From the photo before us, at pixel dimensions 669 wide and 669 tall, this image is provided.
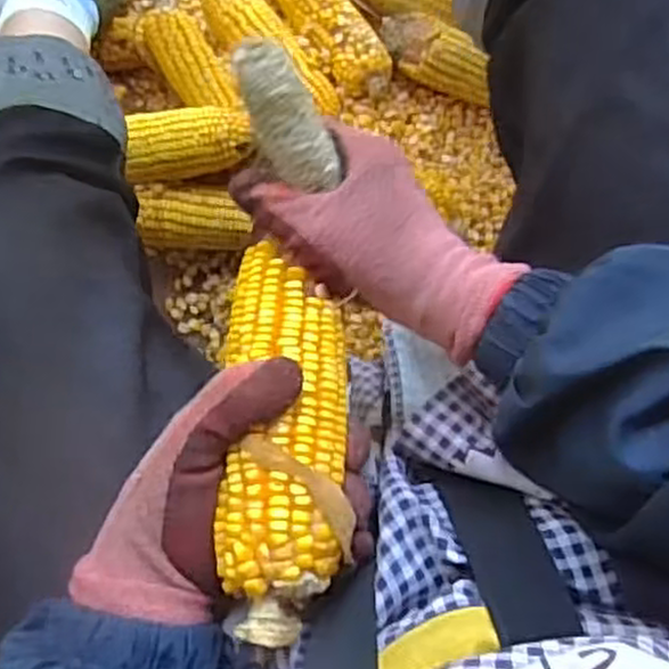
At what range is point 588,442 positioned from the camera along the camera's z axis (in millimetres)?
319

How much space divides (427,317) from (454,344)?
0.016 m

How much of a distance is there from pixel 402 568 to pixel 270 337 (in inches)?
4.32

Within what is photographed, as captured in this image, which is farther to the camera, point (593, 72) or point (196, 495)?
point (593, 72)

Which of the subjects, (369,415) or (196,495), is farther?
(369,415)

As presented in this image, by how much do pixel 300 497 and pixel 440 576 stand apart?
7.7cm

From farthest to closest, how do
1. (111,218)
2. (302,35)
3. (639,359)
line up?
(302,35) > (111,218) > (639,359)

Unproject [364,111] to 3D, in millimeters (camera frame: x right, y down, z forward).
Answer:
(27, -206, 739)

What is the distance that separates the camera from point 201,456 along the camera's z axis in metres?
0.335

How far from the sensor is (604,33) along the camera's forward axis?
391 mm

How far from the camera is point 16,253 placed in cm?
37.7

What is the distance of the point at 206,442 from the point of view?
333 millimetres

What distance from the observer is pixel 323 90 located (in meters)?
0.715

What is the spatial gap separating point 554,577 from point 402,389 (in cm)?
15.5

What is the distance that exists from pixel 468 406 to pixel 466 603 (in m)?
0.094

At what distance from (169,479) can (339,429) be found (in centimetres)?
7.3

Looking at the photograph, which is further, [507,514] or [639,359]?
[507,514]

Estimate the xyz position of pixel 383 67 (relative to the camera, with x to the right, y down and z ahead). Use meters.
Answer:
(0.044, -0.243, 0.727)

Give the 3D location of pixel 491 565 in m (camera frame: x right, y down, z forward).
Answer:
(0.062, 0.090, 0.344)

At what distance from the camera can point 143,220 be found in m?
0.713

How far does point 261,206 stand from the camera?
1.206 feet

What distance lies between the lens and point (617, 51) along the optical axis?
0.385 meters

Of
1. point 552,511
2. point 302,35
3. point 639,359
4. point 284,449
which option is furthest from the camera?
point 302,35
